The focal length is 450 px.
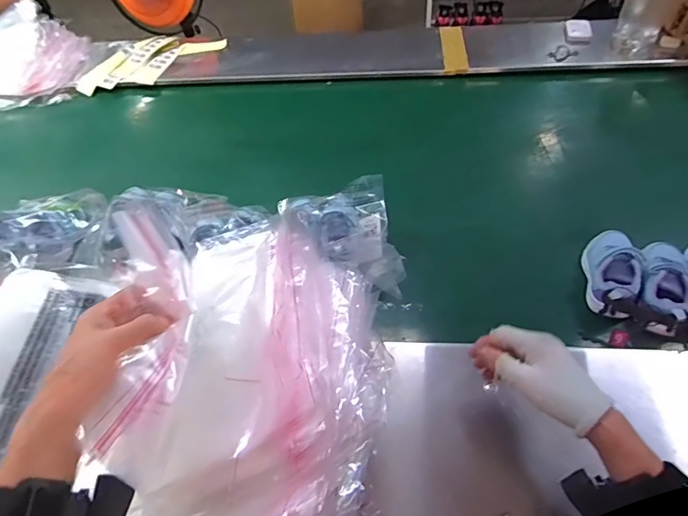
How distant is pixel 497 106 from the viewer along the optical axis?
1.134 m

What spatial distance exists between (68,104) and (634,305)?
4.363 ft

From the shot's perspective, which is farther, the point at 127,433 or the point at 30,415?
the point at 127,433

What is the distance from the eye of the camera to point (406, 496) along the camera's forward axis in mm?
573

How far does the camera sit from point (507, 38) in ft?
4.022

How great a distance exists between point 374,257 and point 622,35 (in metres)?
0.952

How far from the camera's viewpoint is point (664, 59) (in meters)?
1.143

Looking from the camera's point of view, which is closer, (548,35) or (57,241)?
(57,241)

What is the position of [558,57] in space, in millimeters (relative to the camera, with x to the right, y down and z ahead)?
(548, -514, 1161)

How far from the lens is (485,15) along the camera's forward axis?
7.845 feet

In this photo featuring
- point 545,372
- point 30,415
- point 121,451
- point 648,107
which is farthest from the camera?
point 648,107

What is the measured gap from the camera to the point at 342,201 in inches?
30.22

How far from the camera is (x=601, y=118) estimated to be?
1145 millimetres

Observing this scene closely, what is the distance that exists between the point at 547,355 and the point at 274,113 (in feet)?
2.987

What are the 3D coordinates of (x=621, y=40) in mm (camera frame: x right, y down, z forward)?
(698, -547, 1142)

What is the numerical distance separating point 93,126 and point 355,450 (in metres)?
1.120

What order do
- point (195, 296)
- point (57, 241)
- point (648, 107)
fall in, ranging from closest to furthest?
1. point (195, 296)
2. point (57, 241)
3. point (648, 107)

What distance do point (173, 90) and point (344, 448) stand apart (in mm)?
1096

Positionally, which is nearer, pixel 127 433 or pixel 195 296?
pixel 127 433

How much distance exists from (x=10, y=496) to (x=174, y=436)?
13.0 cm

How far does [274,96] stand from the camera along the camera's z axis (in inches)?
45.29

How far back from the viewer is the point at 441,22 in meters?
2.434

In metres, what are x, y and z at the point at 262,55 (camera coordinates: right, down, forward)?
(-0.223, -0.555, 1.249)
